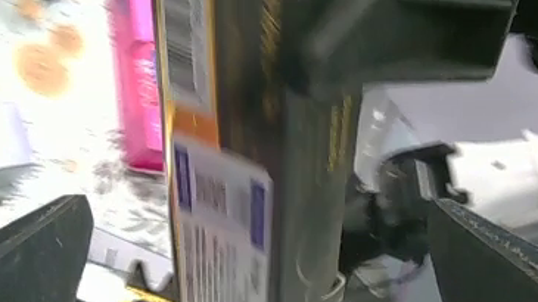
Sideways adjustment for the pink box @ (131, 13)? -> 10.8 cm to the left
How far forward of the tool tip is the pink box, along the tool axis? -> 30.2 cm
